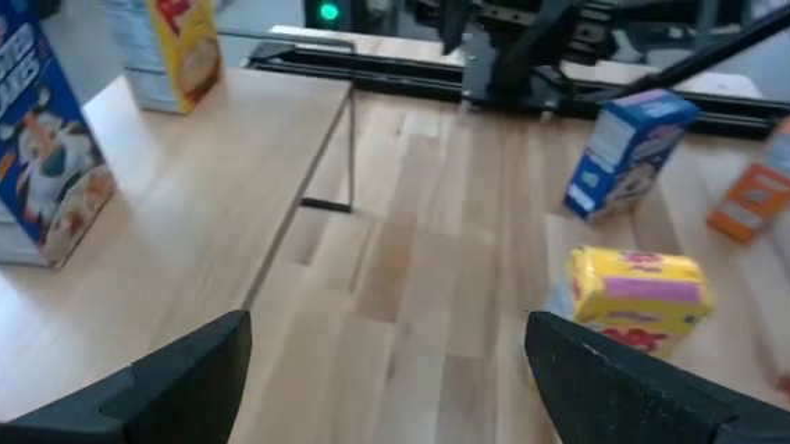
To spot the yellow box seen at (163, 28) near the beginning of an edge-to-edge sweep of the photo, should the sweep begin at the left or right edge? Left
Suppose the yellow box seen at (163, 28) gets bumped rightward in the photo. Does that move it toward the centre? Yes
